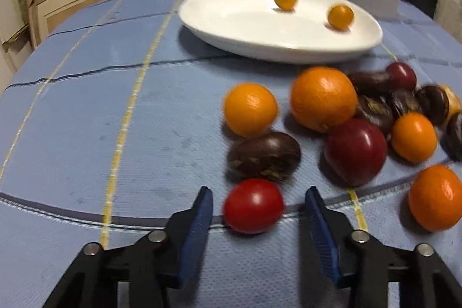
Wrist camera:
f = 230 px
the depth move for the white oval plate at (239, 18) to reach the small red fruit at (355, 150), relative to the camera, is closer
The horizontal direction the small red fruit at (355, 150) must move in the image to reach the white oval plate at (239, 18) is left.
In this photo, the way the small red fruit at (355, 150) must go, left or right, to reach the small red tomato at (253, 206) is left.
The vertical direction in the picture that takes the white oval plate at (239, 18) to the small red fruit at (355, 150) is down.
